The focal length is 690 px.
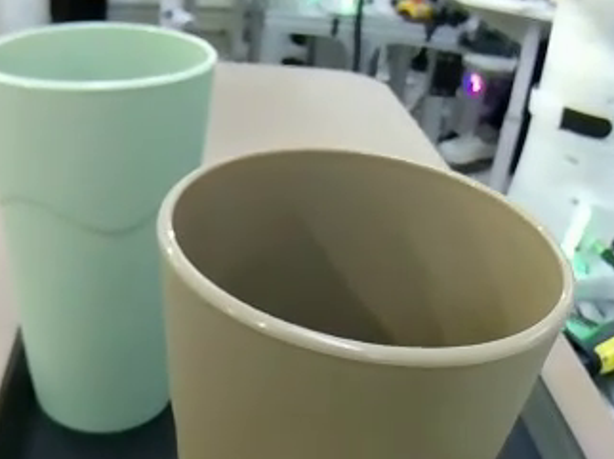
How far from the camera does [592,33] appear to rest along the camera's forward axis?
640mm

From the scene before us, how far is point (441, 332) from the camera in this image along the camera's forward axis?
18.2 cm

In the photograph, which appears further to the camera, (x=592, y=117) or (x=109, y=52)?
(x=592, y=117)

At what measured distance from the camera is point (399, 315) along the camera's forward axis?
0.19 metres

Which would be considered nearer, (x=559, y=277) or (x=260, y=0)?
(x=559, y=277)

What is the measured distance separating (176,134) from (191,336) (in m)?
0.12

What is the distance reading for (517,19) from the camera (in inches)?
84.17

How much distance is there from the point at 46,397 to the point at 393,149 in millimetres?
426

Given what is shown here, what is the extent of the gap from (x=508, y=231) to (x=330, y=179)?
46 millimetres

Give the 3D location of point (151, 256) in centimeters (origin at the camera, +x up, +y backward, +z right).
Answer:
(-0.9, -24.1, -5.5)

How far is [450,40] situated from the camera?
2.06 metres

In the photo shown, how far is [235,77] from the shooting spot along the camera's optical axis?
0.77 metres

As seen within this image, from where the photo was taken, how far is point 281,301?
0.18m

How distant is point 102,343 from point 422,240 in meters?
0.14

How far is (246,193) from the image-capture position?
16.6 cm

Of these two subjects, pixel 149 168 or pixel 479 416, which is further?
pixel 149 168

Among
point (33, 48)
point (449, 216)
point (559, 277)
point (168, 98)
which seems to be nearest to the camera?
point (559, 277)

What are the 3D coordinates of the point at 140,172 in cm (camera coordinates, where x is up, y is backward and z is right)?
(1.9, -21.9, -5.3)

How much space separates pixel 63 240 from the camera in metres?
0.23

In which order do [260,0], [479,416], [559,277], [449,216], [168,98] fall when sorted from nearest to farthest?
[479,416] → [559,277] → [449,216] → [168,98] → [260,0]

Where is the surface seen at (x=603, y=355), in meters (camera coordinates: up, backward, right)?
(-0.103, -0.564, 0.260)

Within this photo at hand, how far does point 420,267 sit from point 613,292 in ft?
1.92
